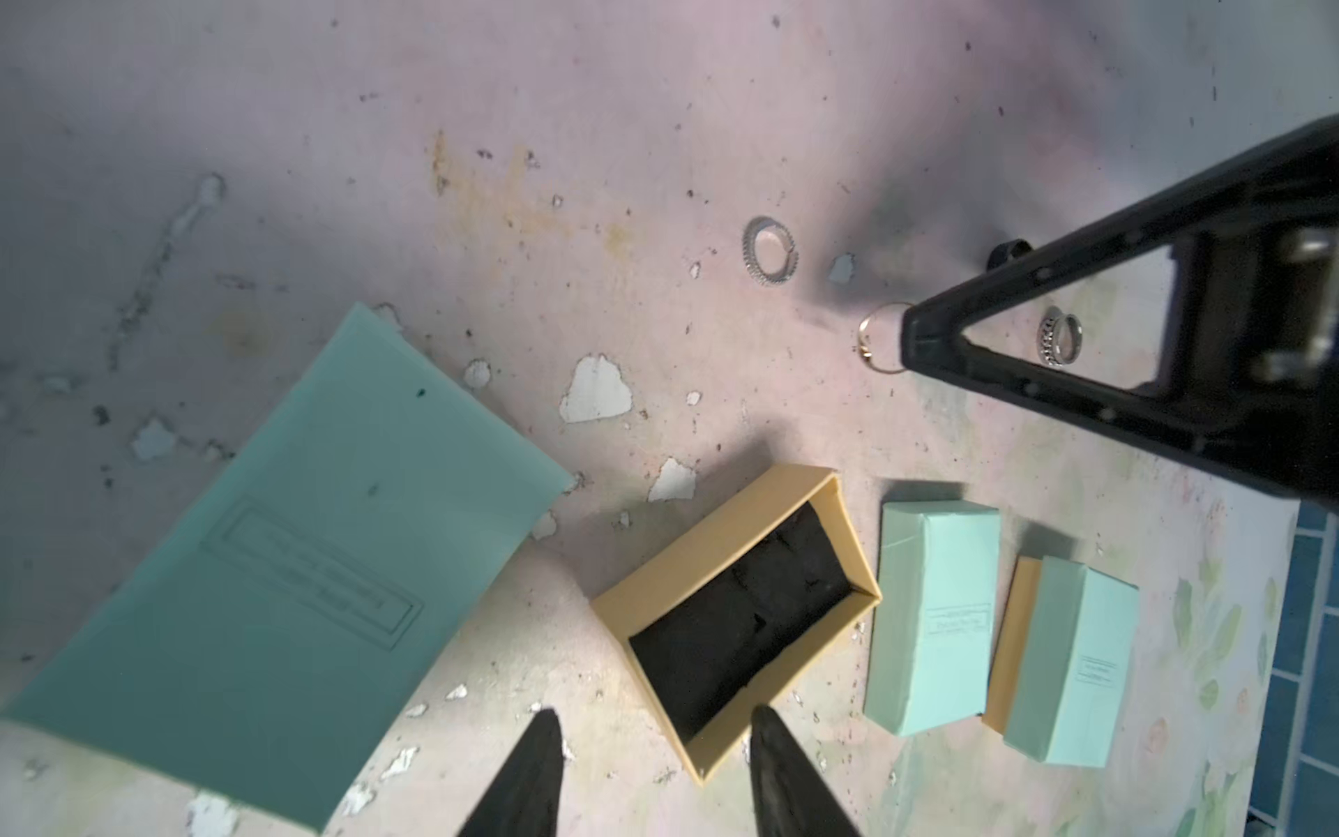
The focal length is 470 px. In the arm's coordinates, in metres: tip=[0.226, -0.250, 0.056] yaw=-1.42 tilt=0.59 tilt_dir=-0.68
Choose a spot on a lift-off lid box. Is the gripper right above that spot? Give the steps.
Lift-off lid box: at (747, 616)
Going straight down, the gripper lands at: (587, 625)
Offset right in the picture ≈ 0.044 m
Offset up in the picture ≈ 0.000 m
Picture right, in the arm's axes = (cos(yaw), sin(yaw)) = (cos(-1.42), sin(-1.42)) = (0.150, -0.989)
Picture up, in the arm's axes = (-sin(yaw), cos(yaw)) = (0.989, 0.150)
Move = offset right × picture right + offset up × picture up = 0.044 × (0.150, -0.989) + 0.000 × (0.989, 0.150) = (0.007, -0.044) m
Target = tip + move = (0.226, -0.250) + (0.007, -0.044) = (0.233, -0.294) m
Length of the move = √(0.007² + (-0.044)²) = 0.045 m
Lined up (within 0.02 m)? 0.045 ≥ 0.02, so no
